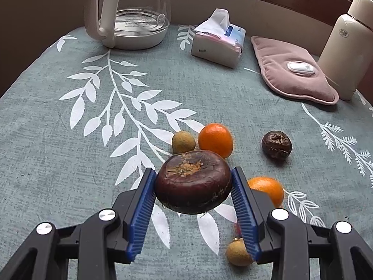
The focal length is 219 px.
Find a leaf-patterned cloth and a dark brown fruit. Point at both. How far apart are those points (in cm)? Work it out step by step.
Leaf-patterned cloth: at (53, 166), depth ~ 18.5 cm
Dark brown fruit: at (191, 185), depth ~ 9.7 cm
Offset across the image ~ 14.3 cm
Depth offset = 18.5 - 9.7 = 8.8 cm
Straight-line distance = sqrt(offset across the image**2 + depth offset**2) = sqrt(14.3**2 + 8.8**2) = 16.8 cm
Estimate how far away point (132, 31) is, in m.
0.38
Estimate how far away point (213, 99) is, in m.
0.31
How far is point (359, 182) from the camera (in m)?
0.24
